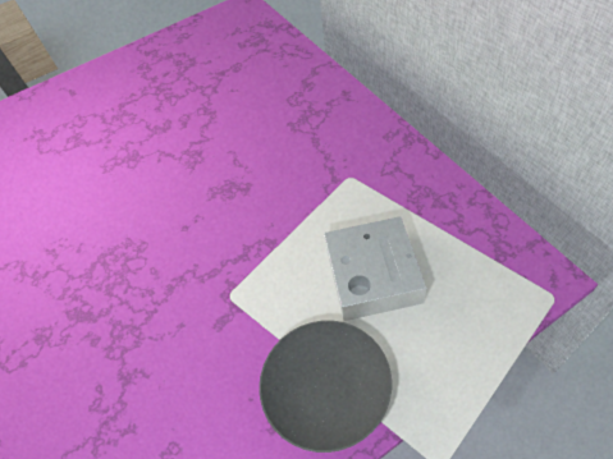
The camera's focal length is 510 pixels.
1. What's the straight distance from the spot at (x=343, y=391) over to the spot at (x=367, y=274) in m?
Around 0.19 meters
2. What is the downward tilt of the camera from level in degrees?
Around 55 deg
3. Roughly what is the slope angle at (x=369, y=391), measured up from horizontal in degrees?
Around 30 deg
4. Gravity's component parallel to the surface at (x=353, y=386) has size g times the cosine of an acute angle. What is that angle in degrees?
Around 88 deg
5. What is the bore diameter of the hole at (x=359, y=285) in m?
Around 0.04 meters
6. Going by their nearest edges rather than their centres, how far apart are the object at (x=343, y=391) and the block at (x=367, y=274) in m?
Around 0.02 meters
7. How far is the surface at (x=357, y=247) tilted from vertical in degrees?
Around 90 deg
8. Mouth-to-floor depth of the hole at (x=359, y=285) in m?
Around 0.04 meters
